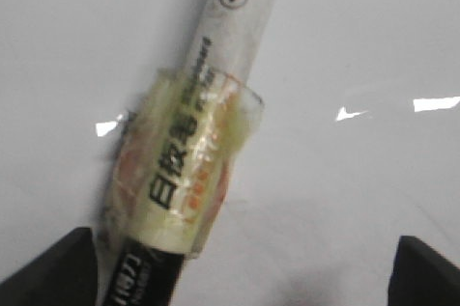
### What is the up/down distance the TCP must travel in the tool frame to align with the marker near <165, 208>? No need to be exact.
Around 2 cm up, I think.

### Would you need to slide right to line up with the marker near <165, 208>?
No.

